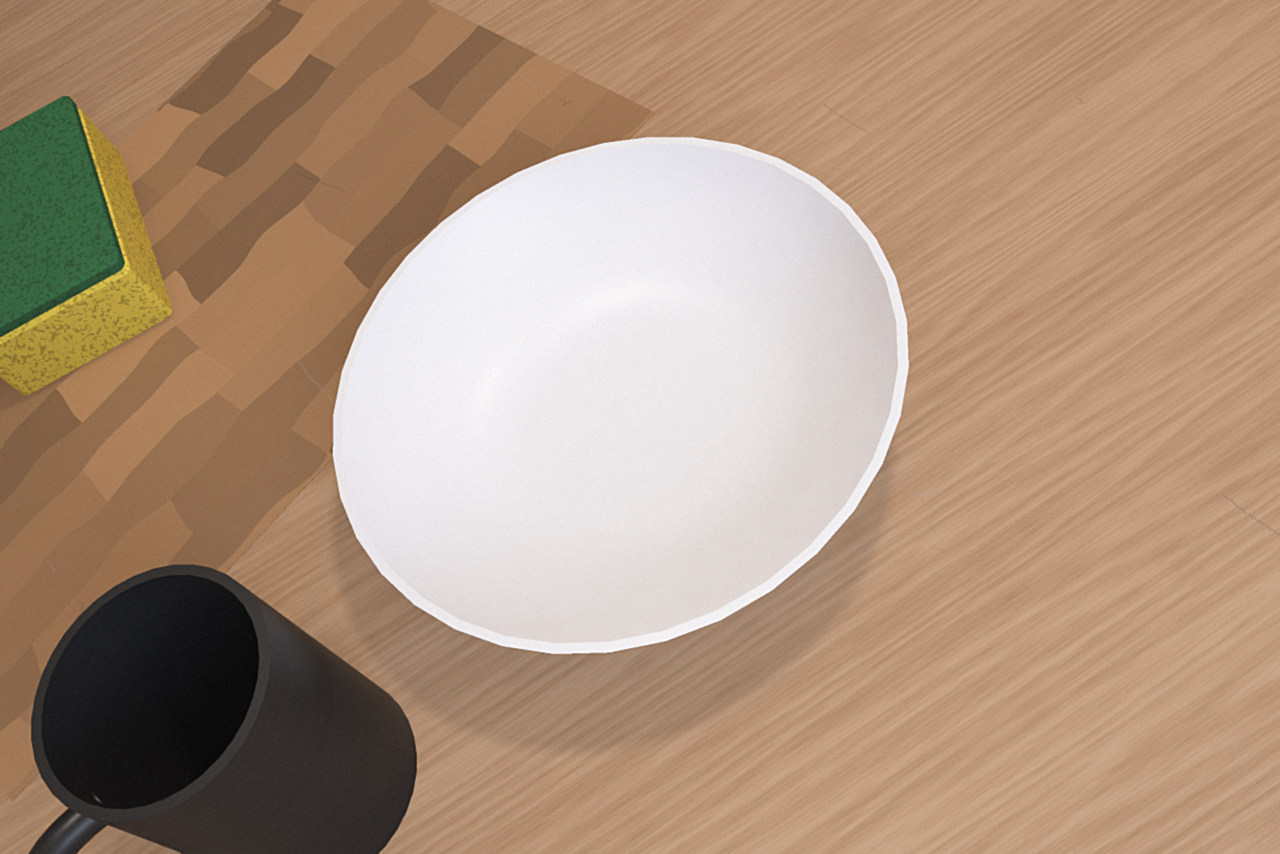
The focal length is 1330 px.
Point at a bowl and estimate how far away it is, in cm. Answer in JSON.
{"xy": [620, 395], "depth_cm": 45.0}
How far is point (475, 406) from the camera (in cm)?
45.8
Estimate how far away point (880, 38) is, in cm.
50.2
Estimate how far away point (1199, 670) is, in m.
0.362
